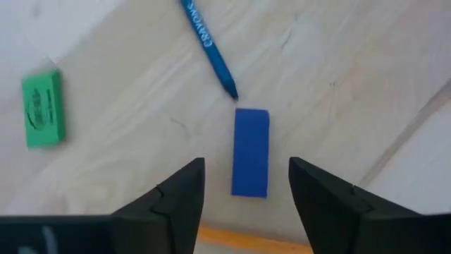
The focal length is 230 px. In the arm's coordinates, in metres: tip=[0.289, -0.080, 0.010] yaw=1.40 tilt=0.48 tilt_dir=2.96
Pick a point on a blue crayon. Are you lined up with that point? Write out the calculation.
Blue crayon: pixel (210, 49)
Going straight down, the gripper lands at: (245, 167)
Gap right in the image ≈ -0.020 m
Gap up in the image ≈ 0.070 m
Image right, in the arm's axes = (cos(yaw), sin(yaw)) = (cos(1.40), sin(1.40)) = (0.170, 0.985)
Image up, in the arm's axes = (-sin(yaw), cos(yaw)) = (-0.985, 0.170)
Move = gap right × image right + gap up × image up = -0.020 × (0.170, 0.985) + 0.070 × (-0.985, 0.170) = (-0.072, -0.008) m
Goal = tip + move = (0.289, -0.080) + (-0.072, -0.008) = (0.217, -0.088) m
Distance to move = √((-0.072)² + (-0.008)²) = 0.072 m
Lined up (within 0.02 m)? 0.072 ≥ 0.02, so no
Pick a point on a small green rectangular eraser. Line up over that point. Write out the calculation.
Small green rectangular eraser: pixel (41, 85)
Going straight down, the gripper lands at: (245, 167)
Gap right in the image ≈ -0.119 m
Gap up in the image ≈ 0.048 m
Image right, in the arm's axes = (cos(yaw), sin(yaw)) = (cos(1.40), sin(1.40)) = (0.170, 0.985)
Image up, in the arm's axes = (-sin(yaw), cos(yaw)) = (-0.985, 0.170)
Move = gap right × image right + gap up × image up = -0.119 × (0.170, 0.985) + 0.048 × (-0.985, 0.170) = (-0.068, -0.109) m
Goal = tip + move = (0.289, -0.080) + (-0.068, -0.109) = (0.221, -0.189) m
Distance to move = √((-0.068)² + (-0.109)²) = 0.128 m
Already lined up (within 0.02 m)? 0.128 ≥ 0.02, so no
